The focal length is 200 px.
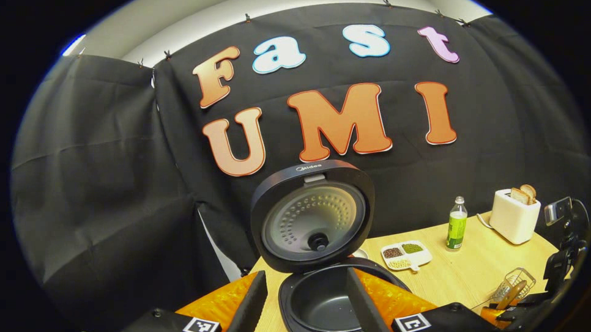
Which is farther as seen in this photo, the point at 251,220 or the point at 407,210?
the point at 407,210

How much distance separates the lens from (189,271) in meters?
0.74

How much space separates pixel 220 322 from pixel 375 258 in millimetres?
636

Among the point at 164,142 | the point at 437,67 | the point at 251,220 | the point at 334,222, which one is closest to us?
the point at 251,220

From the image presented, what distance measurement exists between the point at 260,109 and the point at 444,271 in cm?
93.7

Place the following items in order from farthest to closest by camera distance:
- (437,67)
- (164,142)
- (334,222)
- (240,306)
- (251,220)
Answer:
(164,142)
(437,67)
(334,222)
(251,220)
(240,306)

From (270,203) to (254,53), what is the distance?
83.1 centimetres

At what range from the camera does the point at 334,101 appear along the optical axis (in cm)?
70.4

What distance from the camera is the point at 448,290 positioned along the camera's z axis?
28.0cm

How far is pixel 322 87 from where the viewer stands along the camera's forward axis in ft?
2.33

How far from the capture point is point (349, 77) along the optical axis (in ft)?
2.22

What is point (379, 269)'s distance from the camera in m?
0.32

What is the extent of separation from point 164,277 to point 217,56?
3.984ft

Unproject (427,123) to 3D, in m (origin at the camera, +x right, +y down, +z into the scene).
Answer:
(0.512, -0.207, 0.626)

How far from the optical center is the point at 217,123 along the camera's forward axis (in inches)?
33.68

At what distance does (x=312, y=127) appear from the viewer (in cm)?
73.9

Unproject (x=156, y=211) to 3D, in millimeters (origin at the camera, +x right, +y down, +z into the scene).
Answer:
(-635, 209, 702)

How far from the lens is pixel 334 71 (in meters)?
0.69

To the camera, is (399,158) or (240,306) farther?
(399,158)

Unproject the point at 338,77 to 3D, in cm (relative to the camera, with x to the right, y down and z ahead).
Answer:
(16.5, -40.3, 68.9)

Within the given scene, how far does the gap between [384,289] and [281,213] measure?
9.42 inches

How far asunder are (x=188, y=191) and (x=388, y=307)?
3.672ft

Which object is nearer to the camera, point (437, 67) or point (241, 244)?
point (437, 67)
